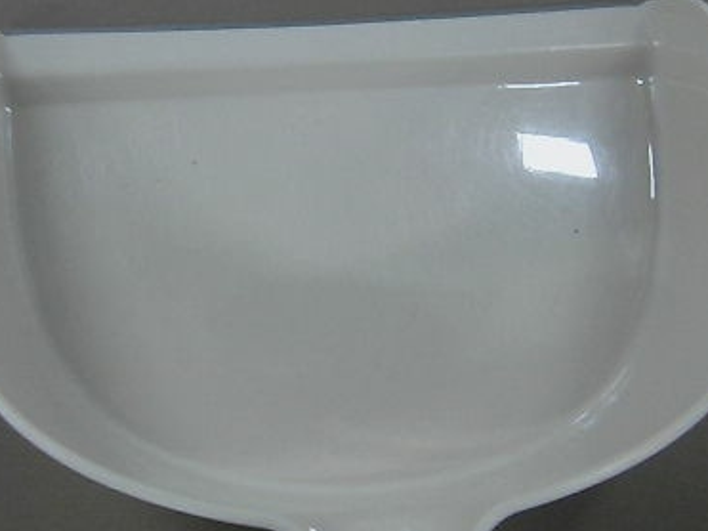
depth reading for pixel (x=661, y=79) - 28.5 cm
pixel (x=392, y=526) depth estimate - 21.4 cm
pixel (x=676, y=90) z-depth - 28.1 cm
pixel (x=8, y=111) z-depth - 27.3 cm
